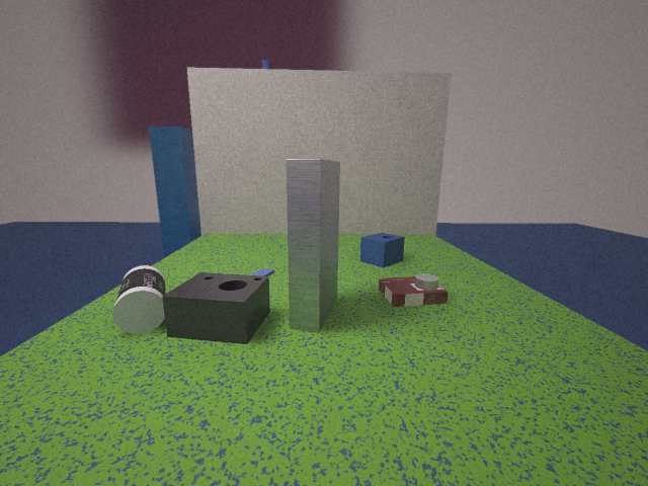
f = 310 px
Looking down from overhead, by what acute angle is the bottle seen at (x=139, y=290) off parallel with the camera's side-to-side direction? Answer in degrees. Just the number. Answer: 62
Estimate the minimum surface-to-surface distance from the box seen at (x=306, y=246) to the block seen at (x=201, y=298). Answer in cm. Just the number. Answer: 4
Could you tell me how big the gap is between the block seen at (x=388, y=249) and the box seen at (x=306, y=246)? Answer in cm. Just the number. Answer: 20
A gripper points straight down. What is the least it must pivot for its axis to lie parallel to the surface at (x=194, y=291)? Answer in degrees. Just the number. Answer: 90
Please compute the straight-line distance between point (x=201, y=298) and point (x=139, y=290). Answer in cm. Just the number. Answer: 8
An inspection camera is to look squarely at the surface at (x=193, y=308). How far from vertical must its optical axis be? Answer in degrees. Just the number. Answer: 90
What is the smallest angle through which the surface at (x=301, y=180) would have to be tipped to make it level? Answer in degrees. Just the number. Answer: 90
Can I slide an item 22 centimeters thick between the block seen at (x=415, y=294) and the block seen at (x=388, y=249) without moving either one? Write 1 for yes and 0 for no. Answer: 0
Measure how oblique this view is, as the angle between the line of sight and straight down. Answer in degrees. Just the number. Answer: 76
